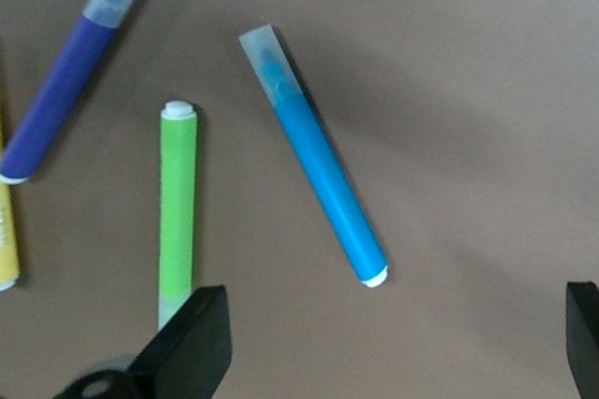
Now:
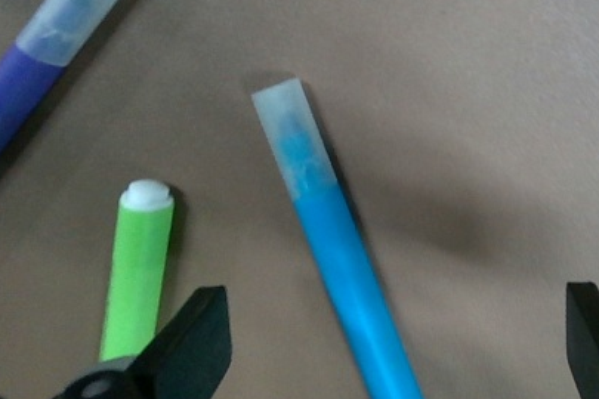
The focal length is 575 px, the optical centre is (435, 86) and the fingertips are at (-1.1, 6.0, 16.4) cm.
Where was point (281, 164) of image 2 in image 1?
[262, 82]
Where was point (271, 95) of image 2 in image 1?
[251, 36]
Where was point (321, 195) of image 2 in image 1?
[292, 103]
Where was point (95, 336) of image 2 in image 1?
[156, 211]
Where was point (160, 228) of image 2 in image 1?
[189, 132]
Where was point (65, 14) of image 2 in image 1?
out of view
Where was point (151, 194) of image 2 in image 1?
[181, 109]
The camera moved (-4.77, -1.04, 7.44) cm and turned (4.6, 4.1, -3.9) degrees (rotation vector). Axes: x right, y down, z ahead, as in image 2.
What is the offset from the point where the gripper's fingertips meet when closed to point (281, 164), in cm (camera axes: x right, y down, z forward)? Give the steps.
Match in image 1: (262, 82)
Lens distortion: small
Without the rotation = (262, 82) rotated by (-4.6, -4.1, 3.9) degrees = (215, 115)
Parallax in x = 215 - 281 = -66 px
Pixels from centre = 215 - 435 = -220 px
Depth = (focal length × move right - pixels from centre × move ahead) / parallax = (575 × (-4.77) - (-220) × 7.44) / (-66) = (-2742.75 - (-1636.8)) / (-66) = -1105.95 / (-66) = 16.8 cm
Right of the camera = (x - centre x) × depth / focal length = (281 - 435) × 16.8 / 575 = -4.5 cm
Down from the camera = (y - centre y) × depth / focal length = (164 - 86) × 16.8 / 575 = 2.3 cm
From the fingertips = (right, down, depth) - fingertips = (-4.5, 2.3, 16.8) - (-1.1, 6.0, 16.4) = (-3.4, -3.7, 0.4) cm
Between the fingers? no
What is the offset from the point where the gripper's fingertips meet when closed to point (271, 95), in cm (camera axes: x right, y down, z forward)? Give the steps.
Match in image 1: (251, 36)
Lens distortion: small
Without the rotation = (251, 36) rotated by (-4.6, -4.1, 3.9) degrees = (208, 68)
Parallax in x = 208 - 271 = -63 px
Pixels from centre = 208 - 435 = -227 px
Depth = (focal length × move right - pixels from centre × move ahead) / parallax = (575 × (-4.77) - (-227) × 7.44) / (-63) = (-2742.75 - (-1688.88)) / (-63) = -1053.87 / (-63) = 16.7 cm
Right of the camera = (x - centre x) × depth / focal length = (271 - 435) × 16.7 / 575 = -4.8 cm
Down from the camera = (y - centre y) × depth / focal length = (95 - 86) × 16.7 / 575 = 0.3 cm
From the fingertips = (right, down, depth) - fingertips = (-4.8, 0.3, 16.7) - (-1.1, 6.0, 16.4) = (-3.7, -5.7, 0.3) cm
Between the fingers? no
